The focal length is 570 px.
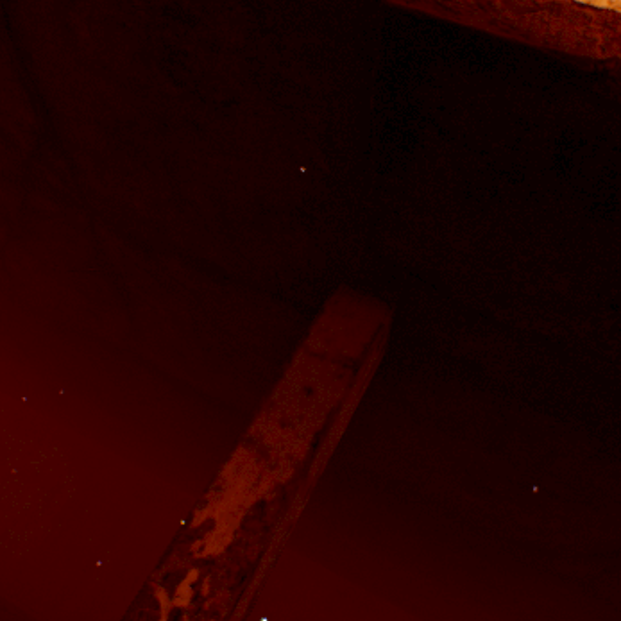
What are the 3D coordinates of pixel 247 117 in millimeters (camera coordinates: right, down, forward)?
(-324, -1036, 3045)

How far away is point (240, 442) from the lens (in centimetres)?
303

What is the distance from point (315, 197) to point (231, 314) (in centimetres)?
176

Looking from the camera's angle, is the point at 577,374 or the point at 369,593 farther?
the point at 369,593

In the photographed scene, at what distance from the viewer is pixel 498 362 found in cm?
353

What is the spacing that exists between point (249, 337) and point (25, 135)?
2.20 m

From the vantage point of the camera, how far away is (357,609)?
31.4ft

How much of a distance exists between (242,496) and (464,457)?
2464 mm

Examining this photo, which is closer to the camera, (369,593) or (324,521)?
(324,521)

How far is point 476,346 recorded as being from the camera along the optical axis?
3.50m

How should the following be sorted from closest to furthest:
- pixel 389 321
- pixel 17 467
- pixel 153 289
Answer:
pixel 389 321
pixel 153 289
pixel 17 467

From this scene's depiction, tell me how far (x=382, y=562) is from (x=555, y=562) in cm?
330

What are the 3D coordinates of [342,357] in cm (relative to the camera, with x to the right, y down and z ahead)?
(20, 26, 332)

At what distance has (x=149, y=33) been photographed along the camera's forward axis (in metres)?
2.95

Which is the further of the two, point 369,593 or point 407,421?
point 369,593

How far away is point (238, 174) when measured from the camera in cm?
343

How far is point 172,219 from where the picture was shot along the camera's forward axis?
417 cm

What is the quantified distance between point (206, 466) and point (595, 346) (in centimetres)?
700

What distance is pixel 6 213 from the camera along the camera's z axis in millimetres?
5329

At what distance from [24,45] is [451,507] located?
511cm

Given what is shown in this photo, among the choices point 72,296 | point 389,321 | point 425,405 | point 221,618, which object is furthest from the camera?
point 72,296

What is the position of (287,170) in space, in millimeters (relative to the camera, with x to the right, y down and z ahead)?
(-120, -791, 3210)

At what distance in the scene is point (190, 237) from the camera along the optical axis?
165 inches
